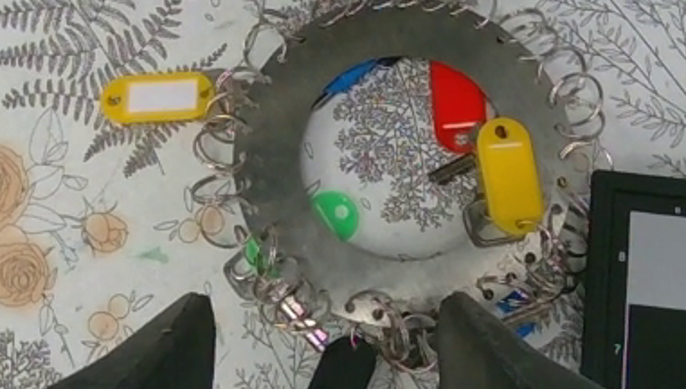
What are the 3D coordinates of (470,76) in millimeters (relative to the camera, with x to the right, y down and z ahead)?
(54, -49, 331)

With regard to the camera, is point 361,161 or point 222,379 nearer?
point 222,379

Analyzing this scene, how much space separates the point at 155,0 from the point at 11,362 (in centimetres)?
16.6

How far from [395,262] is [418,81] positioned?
3.11 inches

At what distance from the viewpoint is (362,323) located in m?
0.314

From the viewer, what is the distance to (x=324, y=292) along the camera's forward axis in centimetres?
31.8

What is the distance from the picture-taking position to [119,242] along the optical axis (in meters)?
0.322

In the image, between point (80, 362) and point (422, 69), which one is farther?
point (422, 69)

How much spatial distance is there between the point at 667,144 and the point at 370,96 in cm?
12.7

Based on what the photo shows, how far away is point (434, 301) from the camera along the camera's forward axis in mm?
317

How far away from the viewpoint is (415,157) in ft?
1.085

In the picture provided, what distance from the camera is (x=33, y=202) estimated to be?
326 mm

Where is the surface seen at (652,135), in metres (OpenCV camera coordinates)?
(0.131, -0.025, 0.333)

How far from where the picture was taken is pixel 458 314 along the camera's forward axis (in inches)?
5.18

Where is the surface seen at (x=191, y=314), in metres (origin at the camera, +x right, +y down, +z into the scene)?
(-0.026, 0.020, 0.130)

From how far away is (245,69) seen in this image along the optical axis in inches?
13.36

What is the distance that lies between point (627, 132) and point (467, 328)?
0.240m

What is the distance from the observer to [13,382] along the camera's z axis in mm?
309

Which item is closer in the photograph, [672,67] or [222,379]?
[222,379]
